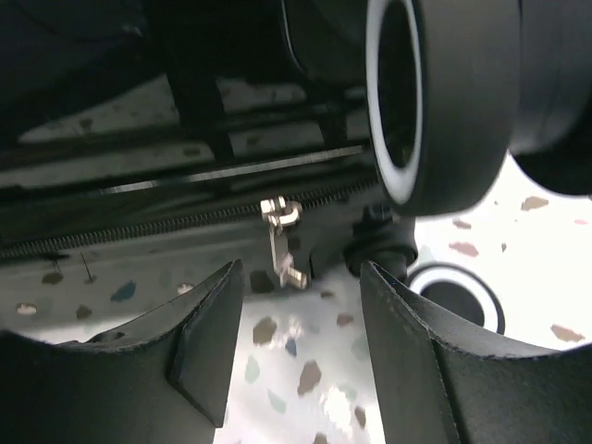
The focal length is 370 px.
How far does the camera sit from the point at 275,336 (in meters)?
0.231

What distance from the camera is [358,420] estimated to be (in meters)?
0.200

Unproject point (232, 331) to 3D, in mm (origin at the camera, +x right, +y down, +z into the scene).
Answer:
(-25, 37, 128)

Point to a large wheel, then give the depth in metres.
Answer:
[435,102], 0.058 metres

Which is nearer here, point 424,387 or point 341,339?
point 424,387

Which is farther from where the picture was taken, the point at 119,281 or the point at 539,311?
the point at 539,311

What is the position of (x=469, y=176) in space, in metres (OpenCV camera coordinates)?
(0.029, -0.009, 0.064)

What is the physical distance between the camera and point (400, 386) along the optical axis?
8.7 centimetres

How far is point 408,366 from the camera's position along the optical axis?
0.264 ft

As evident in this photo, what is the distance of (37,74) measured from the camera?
117mm

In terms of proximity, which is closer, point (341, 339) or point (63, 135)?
point (63, 135)

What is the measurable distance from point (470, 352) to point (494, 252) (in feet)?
0.744

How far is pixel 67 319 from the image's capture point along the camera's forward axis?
0.244 metres

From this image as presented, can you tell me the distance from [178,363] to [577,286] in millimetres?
258

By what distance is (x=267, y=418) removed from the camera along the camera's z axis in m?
0.204

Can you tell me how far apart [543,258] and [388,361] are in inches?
8.04

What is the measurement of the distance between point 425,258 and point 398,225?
0.282 feet

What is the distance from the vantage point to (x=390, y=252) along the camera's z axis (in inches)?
7.36
